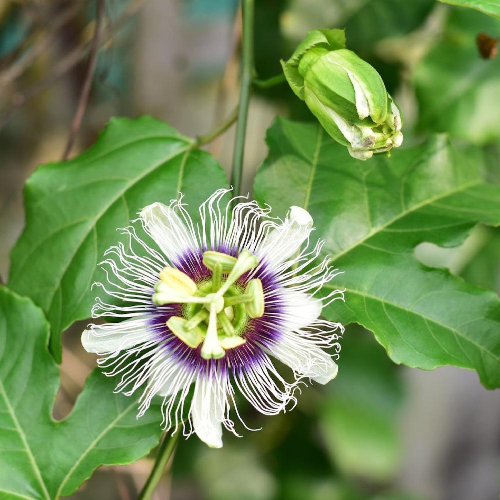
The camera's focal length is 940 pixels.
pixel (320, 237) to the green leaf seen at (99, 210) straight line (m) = 0.063
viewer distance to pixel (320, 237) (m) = 0.255
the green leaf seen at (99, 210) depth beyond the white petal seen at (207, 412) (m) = 0.036
